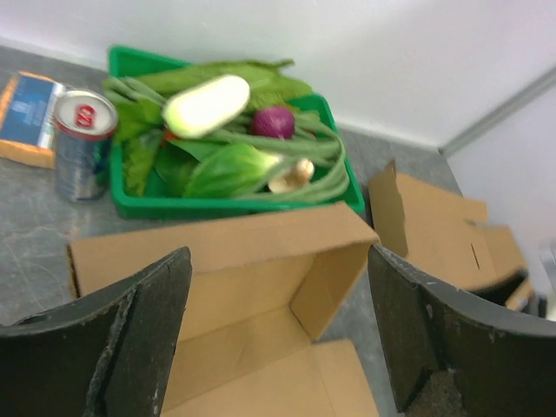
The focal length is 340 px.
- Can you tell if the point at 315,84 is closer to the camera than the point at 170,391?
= No.
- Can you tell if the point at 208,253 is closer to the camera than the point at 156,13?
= Yes.
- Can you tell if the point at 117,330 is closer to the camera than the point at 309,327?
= Yes.
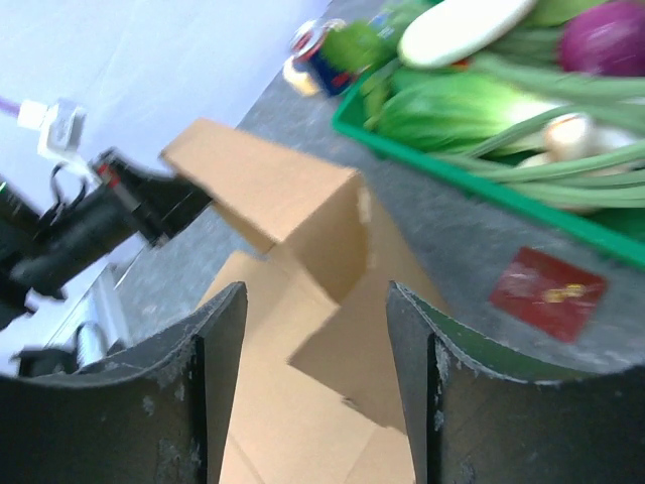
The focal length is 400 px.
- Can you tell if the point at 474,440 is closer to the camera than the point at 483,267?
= Yes.
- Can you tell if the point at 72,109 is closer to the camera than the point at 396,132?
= Yes.
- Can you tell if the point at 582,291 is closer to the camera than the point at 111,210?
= Yes.
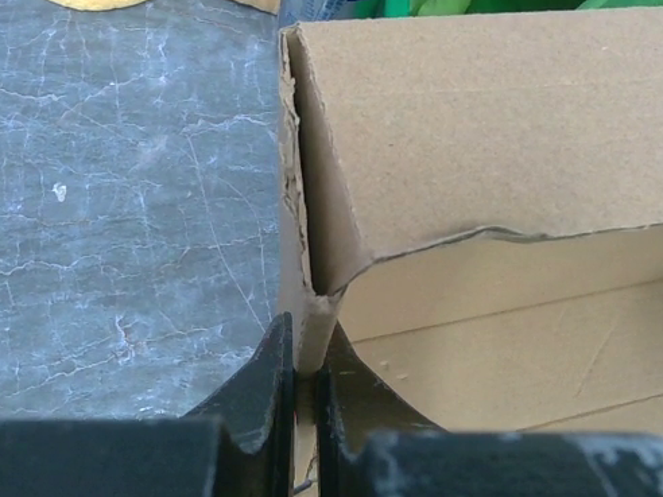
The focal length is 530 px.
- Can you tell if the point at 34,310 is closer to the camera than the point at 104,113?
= Yes.
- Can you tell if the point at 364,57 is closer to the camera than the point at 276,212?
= Yes.
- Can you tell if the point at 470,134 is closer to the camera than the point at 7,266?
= Yes.
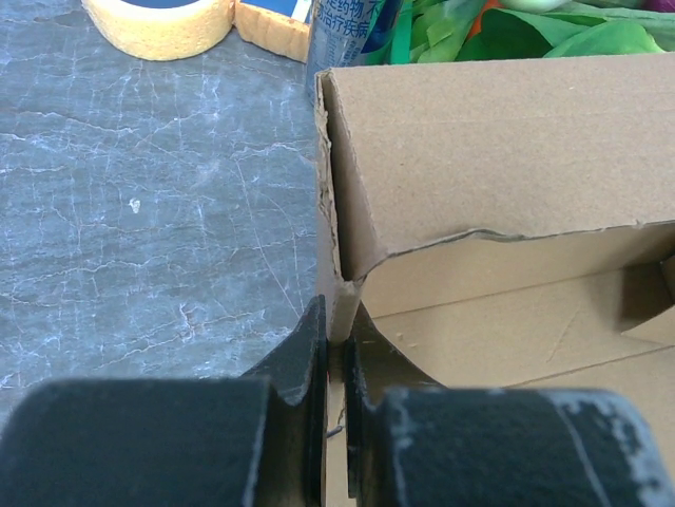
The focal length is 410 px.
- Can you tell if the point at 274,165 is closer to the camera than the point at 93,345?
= No.
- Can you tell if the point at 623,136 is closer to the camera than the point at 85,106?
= Yes.
